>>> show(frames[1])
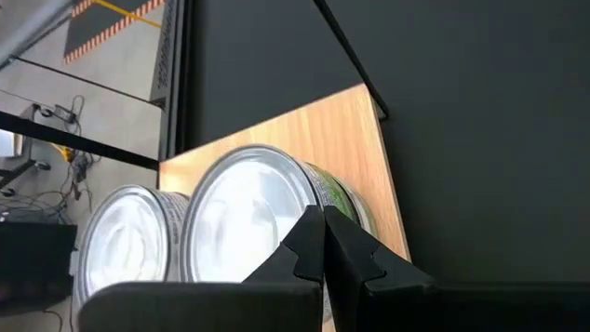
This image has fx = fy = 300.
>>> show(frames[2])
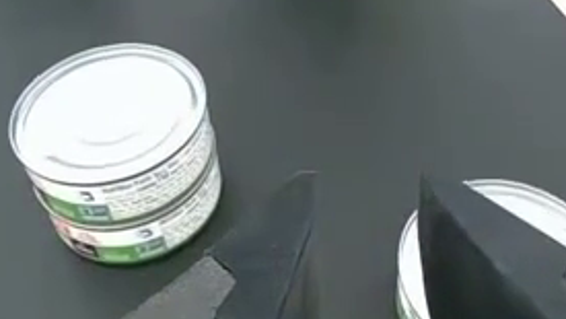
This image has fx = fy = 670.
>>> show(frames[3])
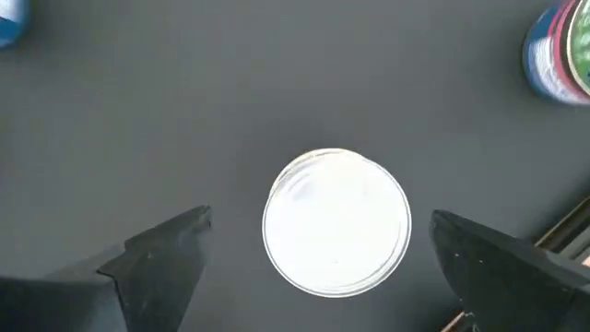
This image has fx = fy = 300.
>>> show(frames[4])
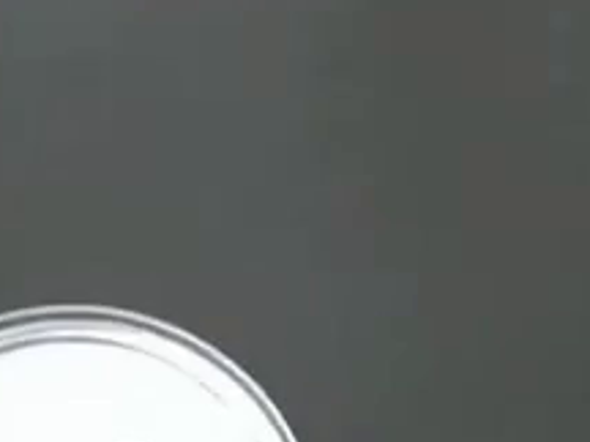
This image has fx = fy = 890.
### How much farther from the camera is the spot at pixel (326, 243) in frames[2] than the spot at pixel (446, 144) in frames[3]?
8 cm

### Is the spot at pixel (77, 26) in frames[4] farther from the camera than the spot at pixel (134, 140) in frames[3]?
Yes

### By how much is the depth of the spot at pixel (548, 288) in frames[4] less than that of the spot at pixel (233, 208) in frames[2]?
10 cm

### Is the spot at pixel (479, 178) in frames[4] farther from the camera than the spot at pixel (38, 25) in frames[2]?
No

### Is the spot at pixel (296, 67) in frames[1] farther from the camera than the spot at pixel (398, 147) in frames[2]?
No

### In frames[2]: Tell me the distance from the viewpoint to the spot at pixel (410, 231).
~28 cm

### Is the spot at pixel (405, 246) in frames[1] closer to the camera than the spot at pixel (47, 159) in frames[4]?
Yes

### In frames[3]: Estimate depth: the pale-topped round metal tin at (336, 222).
~17 cm

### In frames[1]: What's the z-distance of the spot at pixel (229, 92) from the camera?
~32 cm

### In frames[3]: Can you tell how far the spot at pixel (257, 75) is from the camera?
~23 cm

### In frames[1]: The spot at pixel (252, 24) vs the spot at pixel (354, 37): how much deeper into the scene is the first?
~7 cm

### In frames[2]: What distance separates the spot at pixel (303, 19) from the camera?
~43 cm

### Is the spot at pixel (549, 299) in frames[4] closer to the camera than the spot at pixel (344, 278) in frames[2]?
Yes

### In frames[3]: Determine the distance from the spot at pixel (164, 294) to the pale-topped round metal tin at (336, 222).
~11 cm

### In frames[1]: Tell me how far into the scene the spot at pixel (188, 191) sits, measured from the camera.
~25 cm

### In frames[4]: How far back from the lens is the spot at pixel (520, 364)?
~22 cm

